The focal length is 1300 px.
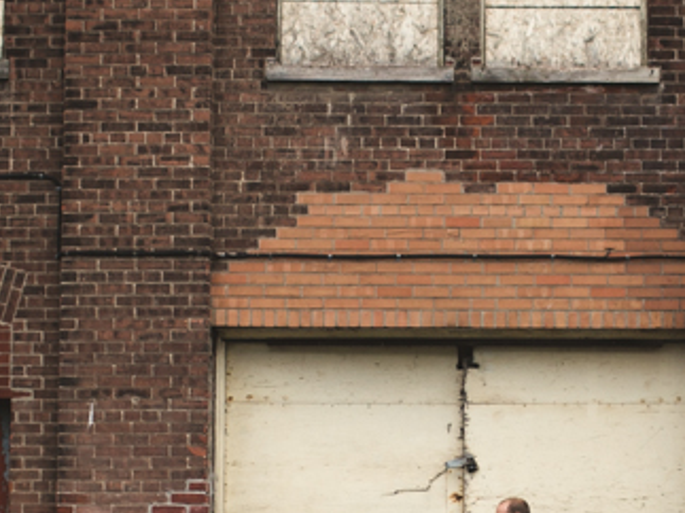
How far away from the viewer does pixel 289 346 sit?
868 cm

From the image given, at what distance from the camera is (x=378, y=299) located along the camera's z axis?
8440 mm

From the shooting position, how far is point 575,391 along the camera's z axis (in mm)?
8464

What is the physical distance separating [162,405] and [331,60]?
8.30 ft

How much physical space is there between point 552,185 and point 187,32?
254cm

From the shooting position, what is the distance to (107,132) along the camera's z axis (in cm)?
864

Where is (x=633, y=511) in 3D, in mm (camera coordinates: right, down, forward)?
(1907, 1674, 8318)

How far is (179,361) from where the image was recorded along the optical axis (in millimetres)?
8394

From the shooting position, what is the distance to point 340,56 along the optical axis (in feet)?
29.0

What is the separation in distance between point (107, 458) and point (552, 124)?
358cm

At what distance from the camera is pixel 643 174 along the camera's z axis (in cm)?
848

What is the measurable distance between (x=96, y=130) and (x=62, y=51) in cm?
65

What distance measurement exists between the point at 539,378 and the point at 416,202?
141cm

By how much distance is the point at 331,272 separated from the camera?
851 cm

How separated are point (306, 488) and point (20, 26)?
3561 millimetres

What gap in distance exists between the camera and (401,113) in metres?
8.66

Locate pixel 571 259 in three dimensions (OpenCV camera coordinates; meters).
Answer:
(1.49, 0.02, 8.40)

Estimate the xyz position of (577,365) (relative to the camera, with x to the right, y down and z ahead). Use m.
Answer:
(1.56, 0.72, 8.49)
